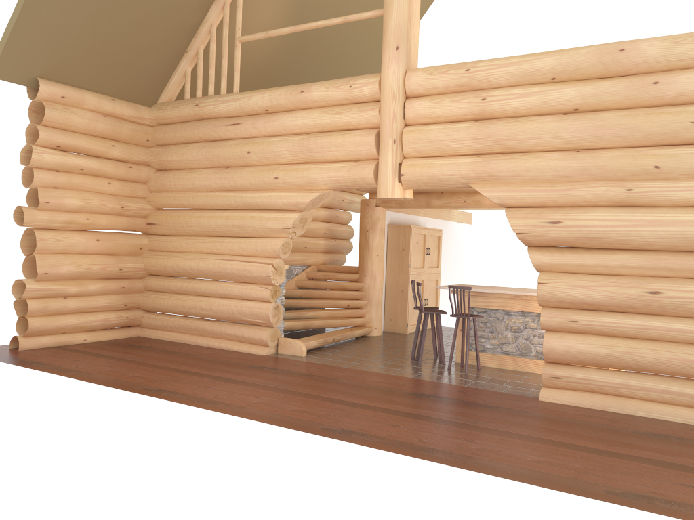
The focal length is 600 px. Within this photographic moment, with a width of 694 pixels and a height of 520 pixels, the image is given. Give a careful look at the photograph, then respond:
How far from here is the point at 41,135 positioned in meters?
9.59

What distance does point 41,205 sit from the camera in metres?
9.72

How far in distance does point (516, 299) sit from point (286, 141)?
449 centimetres

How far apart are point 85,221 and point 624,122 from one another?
338 inches

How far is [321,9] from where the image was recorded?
12719 millimetres

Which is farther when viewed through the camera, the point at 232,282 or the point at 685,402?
the point at 232,282

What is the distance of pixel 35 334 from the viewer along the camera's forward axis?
9.80 metres

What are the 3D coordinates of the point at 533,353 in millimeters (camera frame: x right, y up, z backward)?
(2937, -1476, -9453)

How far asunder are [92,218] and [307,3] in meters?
6.09

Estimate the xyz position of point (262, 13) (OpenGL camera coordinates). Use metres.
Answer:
(-1.65, 4.81, -11.74)

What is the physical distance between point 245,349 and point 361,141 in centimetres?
400

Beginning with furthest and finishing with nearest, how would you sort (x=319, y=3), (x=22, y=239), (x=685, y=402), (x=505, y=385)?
(x=319, y=3)
(x=22, y=239)
(x=505, y=385)
(x=685, y=402)

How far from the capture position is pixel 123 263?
36.4 feet

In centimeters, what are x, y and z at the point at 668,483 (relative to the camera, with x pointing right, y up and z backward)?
(263, -184, -492)

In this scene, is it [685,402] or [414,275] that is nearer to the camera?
[685,402]

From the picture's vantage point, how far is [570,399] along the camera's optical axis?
7450mm

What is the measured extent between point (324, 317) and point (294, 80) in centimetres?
557

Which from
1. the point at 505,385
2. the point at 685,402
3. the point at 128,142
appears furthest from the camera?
the point at 128,142

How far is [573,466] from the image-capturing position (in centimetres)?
525

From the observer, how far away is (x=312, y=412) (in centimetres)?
664

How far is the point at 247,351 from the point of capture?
33.3 ft

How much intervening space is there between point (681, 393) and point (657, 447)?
1.33 m
